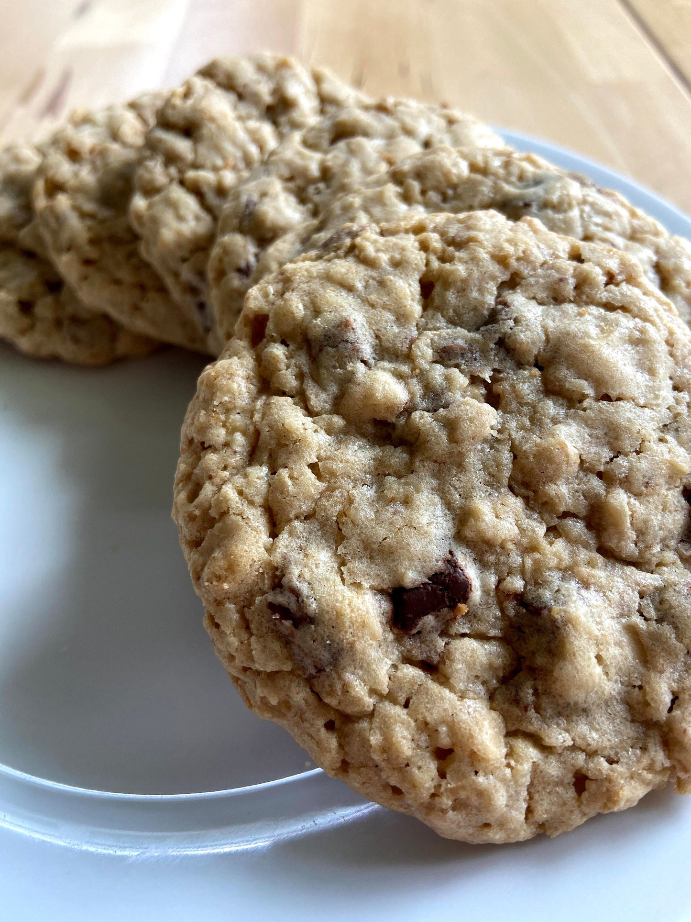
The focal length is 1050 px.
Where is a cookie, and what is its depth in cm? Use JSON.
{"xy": [216, 160], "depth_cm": 20.9}
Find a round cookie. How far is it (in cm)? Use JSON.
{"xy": [316, 183], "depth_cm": 20.2}
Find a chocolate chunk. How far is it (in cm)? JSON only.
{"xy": [431, 595], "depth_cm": 15.7}
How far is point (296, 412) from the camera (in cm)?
16.8
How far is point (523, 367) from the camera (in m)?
0.17
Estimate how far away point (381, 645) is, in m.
0.16
